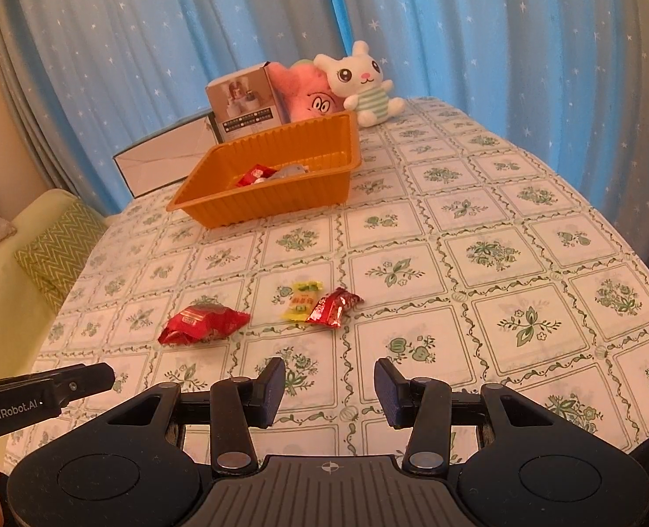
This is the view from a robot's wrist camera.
depth at the small red candy located at (334,308): 27 centimeters
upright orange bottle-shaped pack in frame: false
point (289,251) farther than the yellow candy located at (302,300) by: 8 centimeters
the red snack pack located at (203,322) depth value: 26 centimeters
can see the orange tray: true
